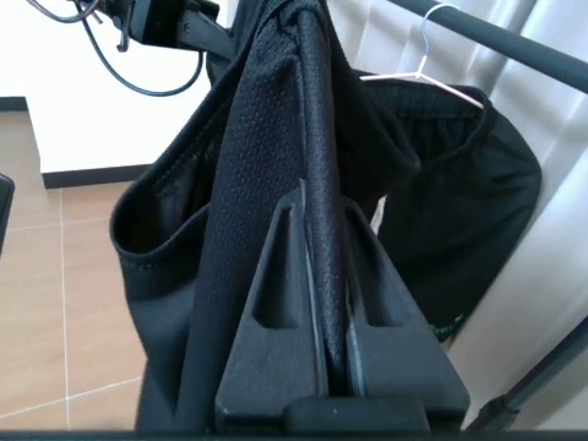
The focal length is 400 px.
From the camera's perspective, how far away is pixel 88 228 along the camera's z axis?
1.590 meters

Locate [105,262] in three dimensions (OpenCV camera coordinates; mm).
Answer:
(-712, 161, 1476)

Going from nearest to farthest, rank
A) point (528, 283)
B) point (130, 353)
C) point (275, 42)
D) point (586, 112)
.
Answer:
point (275, 42) < point (586, 112) < point (528, 283) < point (130, 353)

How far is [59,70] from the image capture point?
4.934ft

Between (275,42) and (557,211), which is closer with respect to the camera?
(275,42)

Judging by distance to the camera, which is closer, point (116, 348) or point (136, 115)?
point (116, 348)

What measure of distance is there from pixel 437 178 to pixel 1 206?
584mm

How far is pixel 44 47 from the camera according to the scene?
1.439 meters

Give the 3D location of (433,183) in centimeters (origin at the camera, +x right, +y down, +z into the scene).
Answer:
(19.7, -5.3, 56.1)

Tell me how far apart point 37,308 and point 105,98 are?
87.8cm

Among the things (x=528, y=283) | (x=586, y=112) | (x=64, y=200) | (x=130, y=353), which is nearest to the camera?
(x=586, y=112)

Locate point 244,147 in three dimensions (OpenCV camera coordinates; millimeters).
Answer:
(-17, -25, 134)

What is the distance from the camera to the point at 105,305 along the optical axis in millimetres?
1343

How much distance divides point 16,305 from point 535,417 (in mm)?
1470

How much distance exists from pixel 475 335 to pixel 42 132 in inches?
68.32

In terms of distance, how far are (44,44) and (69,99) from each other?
0.218 m

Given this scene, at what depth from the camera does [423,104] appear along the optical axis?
1.786 ft

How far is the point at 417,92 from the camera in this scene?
537 millimetres

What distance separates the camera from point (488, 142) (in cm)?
53.7

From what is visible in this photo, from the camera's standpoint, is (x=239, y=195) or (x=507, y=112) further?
(x=507, y=112)

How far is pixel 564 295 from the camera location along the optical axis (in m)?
0.584

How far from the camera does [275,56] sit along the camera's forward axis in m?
0.131

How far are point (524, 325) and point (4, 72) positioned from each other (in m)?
2.403
